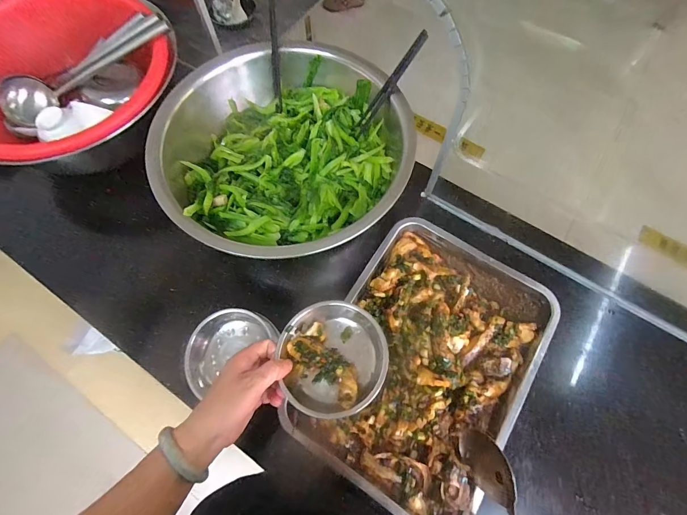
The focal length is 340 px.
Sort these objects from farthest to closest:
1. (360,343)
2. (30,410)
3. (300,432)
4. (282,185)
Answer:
1. (30,410)
2. (282,185)
3. (300,432)
4. (360,343)

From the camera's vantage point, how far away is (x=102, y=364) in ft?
4.41

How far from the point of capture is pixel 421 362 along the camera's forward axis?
507mm

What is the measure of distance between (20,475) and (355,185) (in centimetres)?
176.0

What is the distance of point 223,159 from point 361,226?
0.32 metres

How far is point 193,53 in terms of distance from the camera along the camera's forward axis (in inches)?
45.99

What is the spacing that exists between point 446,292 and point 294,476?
0.37m

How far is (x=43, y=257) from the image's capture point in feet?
2.05

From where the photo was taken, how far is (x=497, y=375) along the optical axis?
20.36 inches

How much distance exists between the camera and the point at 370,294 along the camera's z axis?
0.56 m

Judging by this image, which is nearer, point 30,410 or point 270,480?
point 270,480

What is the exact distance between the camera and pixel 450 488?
1.465ft

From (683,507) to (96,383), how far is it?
170.6 cm

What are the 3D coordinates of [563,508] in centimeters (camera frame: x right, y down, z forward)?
(31.3, 35.7, 48.4)

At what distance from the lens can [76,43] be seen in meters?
0.77

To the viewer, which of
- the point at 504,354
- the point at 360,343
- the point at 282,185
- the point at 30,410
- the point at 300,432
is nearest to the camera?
the point at 360,343

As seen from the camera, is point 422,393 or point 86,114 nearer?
point 422,393

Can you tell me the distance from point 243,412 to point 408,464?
24.1 centimetres

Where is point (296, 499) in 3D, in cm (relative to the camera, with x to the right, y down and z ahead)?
(-6.7, 34.9, 49.0)

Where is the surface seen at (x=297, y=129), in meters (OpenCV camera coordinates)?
(-0.089, -0.251, 0.665)

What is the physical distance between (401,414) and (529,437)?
0.681 feet

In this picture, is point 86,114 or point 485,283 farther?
point 86,114

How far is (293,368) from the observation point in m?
0.43
